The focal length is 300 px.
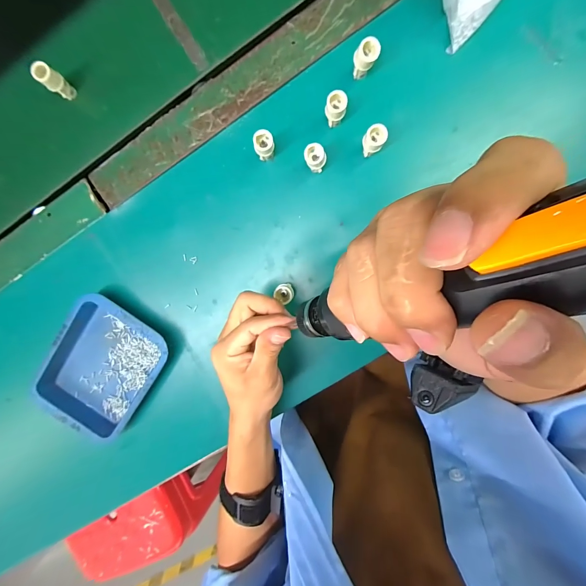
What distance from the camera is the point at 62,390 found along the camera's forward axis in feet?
1.20

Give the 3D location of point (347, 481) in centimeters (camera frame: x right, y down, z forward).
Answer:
(5.4, 18.5, 29.7)

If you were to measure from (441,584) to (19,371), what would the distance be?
729 millimetres

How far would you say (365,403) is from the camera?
0.38 m

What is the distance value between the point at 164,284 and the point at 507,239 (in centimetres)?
34.7

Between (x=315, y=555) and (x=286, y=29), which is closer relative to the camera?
(x=315, y=555)

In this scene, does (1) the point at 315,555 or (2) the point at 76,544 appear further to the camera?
(2) the point at 76,544

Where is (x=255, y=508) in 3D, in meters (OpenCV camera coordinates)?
(-0.038, 0.215, 0.301)

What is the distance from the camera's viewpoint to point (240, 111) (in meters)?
0.33

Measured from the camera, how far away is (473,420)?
27.0 cm

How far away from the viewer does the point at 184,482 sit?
2.342 ft

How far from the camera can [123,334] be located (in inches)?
14.14

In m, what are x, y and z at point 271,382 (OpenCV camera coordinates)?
(-0.018, 0.074, 0.252)

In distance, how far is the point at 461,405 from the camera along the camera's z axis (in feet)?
0.95

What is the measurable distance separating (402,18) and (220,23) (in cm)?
19.2

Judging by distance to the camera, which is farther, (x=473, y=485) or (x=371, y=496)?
(x=371, y=496)

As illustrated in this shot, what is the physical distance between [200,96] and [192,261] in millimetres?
182

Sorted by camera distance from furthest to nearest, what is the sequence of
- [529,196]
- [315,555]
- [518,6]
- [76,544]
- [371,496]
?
1. [76,544]
2. [518,6]
3. [371,496]
4. [315,555]
5. [529,196]

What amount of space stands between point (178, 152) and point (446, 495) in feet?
1.35

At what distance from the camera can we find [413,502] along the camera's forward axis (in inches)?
9.52

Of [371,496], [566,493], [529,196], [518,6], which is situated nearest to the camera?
[529,196]

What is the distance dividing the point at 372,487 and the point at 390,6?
47.1 cm

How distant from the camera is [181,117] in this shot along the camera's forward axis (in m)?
0.33
